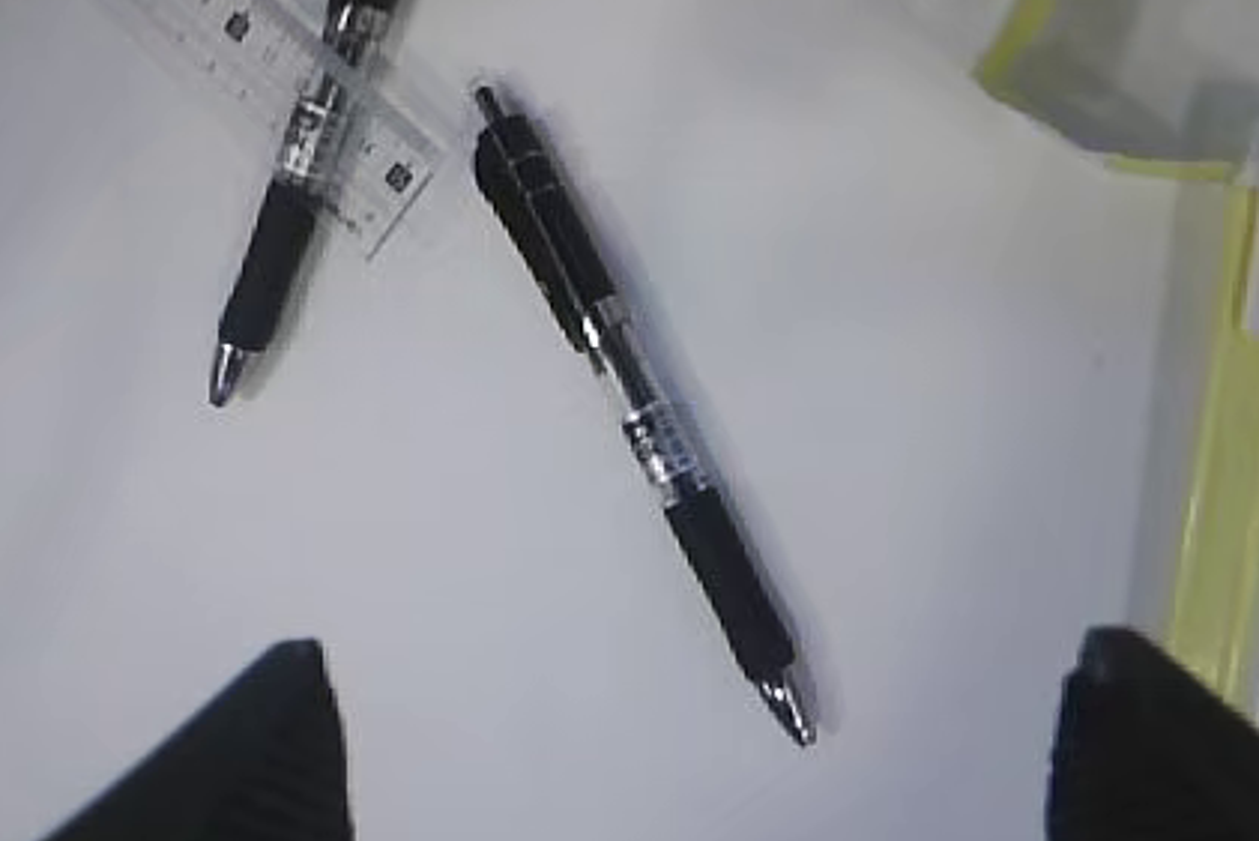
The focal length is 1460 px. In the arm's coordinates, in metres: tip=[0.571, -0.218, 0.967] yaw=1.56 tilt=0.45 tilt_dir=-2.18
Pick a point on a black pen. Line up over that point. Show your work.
Black pen: pixel (521, 178)
Spot straight below the gripper: (1002, 352)
Offset right in the image ~ -0.096 m
Offset up in the image ~ 0.032 m
Image right, in the arm's axes = (cos(yaw), sin(yaw)) = (cos(1.56), sin(1.56)) = (0.011, 1.000)
Image up, in the arm's axes = (-sin(yaw), cos(yaw)) = (-1.000, 0.011)
Move = offset right * image right + offset up * image up = -0.096 * (0.011, 1.000) + 0.032 * (-1.000, 0.011) = (-0.033, -0.096) m
Target = tip + move = (0.571, -0.218) + (-0.033, -0.096) = (0.538, -0.314) m
Length of the move = sqrt((-0.033)**2 + (-0.096)**2) = 0.102 m
Lined up to begin with (within 0.02 m)? 0.102 >= 0.02, so no
